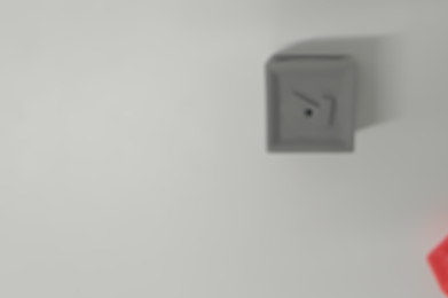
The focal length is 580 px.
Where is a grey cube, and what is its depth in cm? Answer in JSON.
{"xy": [309, 87], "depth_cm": 34.7}
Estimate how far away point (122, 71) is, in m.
0.398
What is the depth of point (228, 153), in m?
0.413
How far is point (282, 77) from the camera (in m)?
0.345
